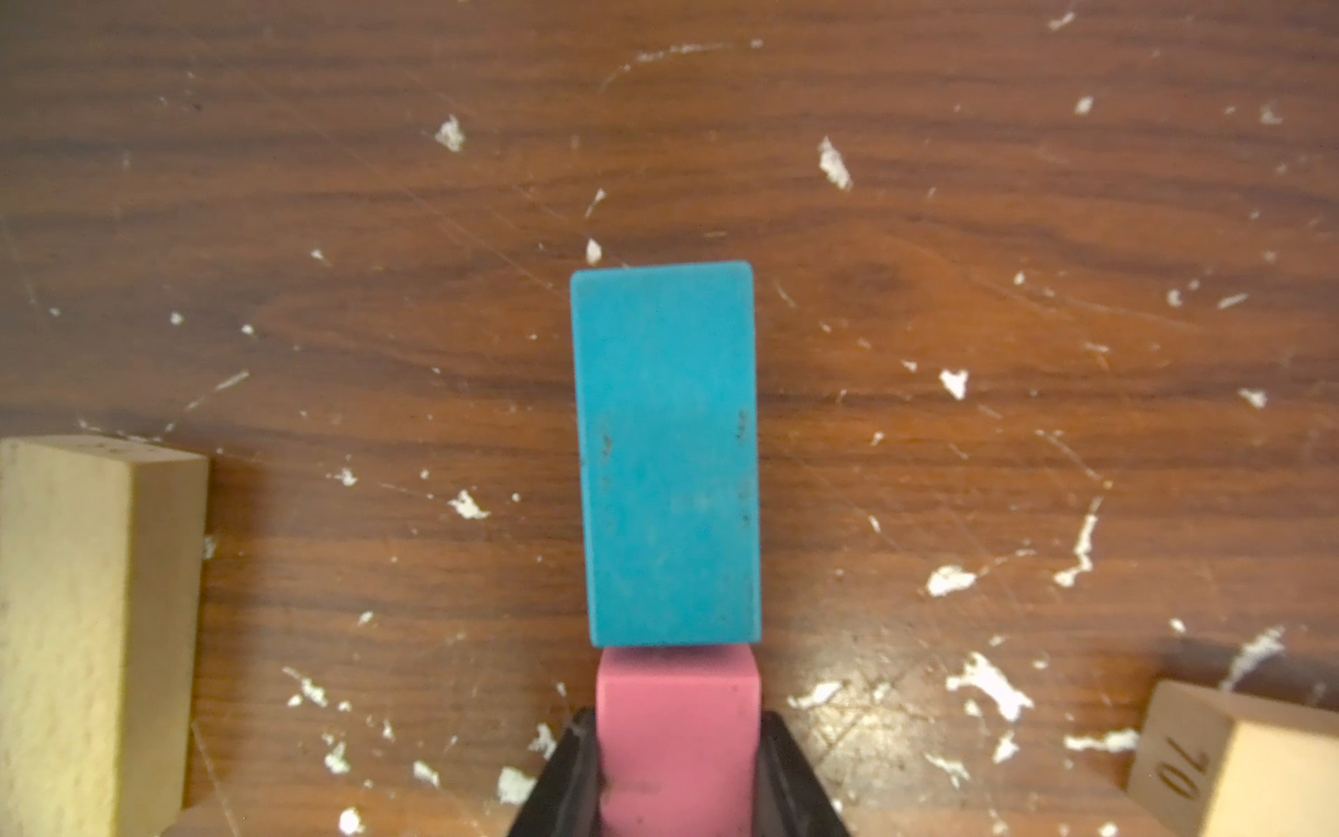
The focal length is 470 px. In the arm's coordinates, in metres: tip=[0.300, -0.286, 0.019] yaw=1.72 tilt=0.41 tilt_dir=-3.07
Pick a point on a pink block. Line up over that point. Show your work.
Pink block: pixel (676, 699)
Spot straight below the gripper: (669, 712)
Gap right in the image ~ 0.000 m
Gap up in the image ~ 0.013 m
Image right, in the arm's axes = (cos(yaw), sin(yaw)) = (cos(1.72), sin(1.72)) = (-0.149, 0.989)
Image up, in the arm's axes = (-sin(yaw), cos(yaw)) = (-0.989, -0.149)
Move = gap right * image right + gap up * image up = 0.000 * (-0.149, 0.989) + 0.013 * (-0.989, -0.149) = (-0.013, -0.002) m
Goal = tip + move = (0.300, -0.286) + (-0.013, -0.002) = (0.287, -0.288) m
Distance to move = sqrt((-0.013)**2 + (-0.002)**2) = 0.013 m
Lined up before the move (within 0.02 m)? 0.013 < 0.02, so yes
